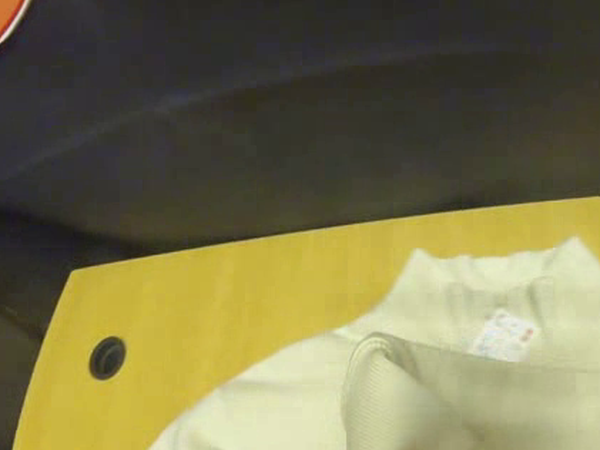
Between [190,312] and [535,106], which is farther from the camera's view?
[190,312]

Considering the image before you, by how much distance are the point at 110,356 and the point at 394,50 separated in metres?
0.472

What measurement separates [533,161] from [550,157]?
0.061 ft

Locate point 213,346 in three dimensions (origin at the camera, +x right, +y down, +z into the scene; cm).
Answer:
(-9.1, 13.6, 44.2)

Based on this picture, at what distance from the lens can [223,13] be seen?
0.345 m

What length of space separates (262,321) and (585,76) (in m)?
0.404

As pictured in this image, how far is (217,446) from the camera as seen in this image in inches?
13.71

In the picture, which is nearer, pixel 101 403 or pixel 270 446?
pixel 270 446

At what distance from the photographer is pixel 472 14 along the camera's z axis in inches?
12.17

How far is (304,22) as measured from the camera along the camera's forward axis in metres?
0.341

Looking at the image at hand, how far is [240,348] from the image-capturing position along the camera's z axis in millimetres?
428

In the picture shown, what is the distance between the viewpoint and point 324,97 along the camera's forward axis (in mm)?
393

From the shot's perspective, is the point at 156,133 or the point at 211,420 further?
the point at 156,133

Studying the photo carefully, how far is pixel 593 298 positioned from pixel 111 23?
0.504 m

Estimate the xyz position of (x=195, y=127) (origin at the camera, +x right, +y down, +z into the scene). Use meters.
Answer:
(-0.105, -0.112, 0.441)

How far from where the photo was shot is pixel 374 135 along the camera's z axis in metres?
0.418

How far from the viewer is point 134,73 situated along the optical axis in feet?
1.308

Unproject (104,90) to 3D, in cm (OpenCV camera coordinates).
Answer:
(-19.9, -15.9, 41.6)

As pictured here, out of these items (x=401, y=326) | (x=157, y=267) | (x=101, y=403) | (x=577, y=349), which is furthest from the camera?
(x=157, y=267)

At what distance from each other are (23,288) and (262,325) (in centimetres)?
52.1

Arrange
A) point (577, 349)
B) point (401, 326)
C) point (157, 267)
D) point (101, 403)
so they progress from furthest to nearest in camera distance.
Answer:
point (157, 267), point (101, 403), point (401, 326), point (577, 349)

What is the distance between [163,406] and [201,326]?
4.12 inches

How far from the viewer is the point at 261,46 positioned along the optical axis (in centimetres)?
36.6
